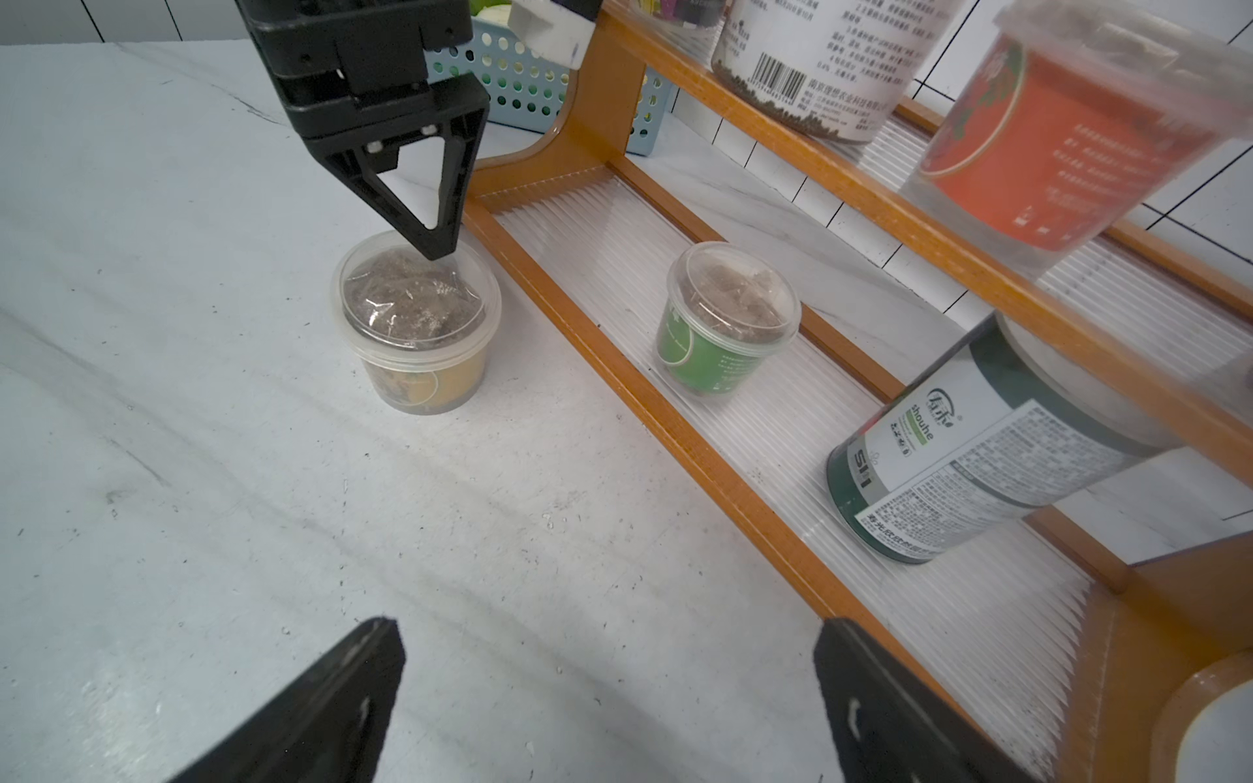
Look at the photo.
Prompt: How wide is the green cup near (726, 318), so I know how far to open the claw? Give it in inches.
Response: Probably around 3.4 in.

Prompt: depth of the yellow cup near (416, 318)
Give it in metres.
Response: The depth is 0.212 m.

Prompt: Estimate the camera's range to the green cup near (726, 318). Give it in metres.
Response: Somewhere near 0.237 m.

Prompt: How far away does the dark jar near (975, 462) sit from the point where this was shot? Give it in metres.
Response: About 0.191 m.

